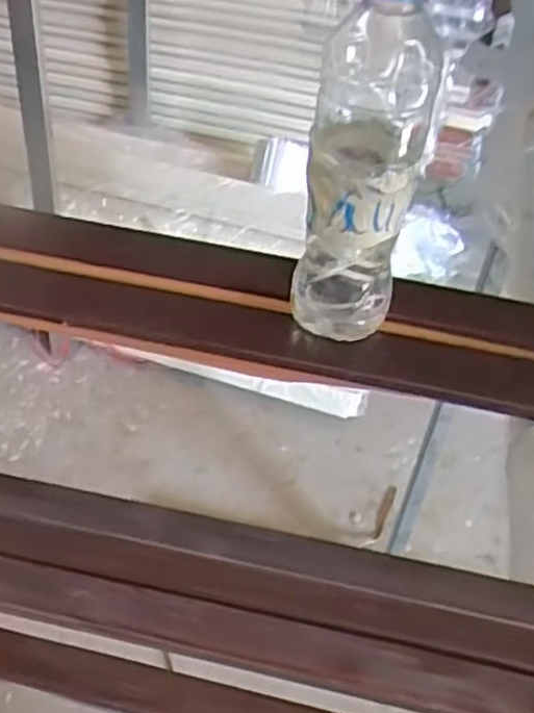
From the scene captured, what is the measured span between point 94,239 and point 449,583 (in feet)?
1.155

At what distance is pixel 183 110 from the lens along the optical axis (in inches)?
71.44

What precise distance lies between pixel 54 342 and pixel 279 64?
0.816 meters

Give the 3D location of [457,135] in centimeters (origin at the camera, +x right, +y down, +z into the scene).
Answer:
(51.7, -59.9, 211.4)

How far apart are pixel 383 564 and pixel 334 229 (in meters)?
0.182

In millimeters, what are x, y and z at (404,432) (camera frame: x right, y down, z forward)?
(284, 158, 1591)

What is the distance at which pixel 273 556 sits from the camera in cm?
37.1

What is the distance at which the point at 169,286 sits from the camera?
1.728 feet

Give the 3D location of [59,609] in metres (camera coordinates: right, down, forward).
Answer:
(-0.095, 0.116, 0.344)

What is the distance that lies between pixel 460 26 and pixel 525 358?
2100 mm

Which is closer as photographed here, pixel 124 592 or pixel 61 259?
pixel 124 592

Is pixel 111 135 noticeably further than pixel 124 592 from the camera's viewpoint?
Yes

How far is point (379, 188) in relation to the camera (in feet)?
1.319

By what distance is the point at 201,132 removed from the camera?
1.861 meters

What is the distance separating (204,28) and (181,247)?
1252 mm

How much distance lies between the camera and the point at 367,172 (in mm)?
397

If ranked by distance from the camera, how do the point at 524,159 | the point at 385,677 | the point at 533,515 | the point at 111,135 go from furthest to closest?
the point at 111,135 → the point at 524,159 → the point at 533,515 → the point at 385,677

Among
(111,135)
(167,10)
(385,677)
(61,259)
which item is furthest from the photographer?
(111,135)

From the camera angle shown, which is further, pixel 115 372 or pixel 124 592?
pixel 115 372

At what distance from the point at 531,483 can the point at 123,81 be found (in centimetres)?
159.4

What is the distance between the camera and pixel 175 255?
1.832ft

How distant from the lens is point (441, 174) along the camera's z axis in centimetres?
216.0

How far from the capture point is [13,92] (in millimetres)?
1865
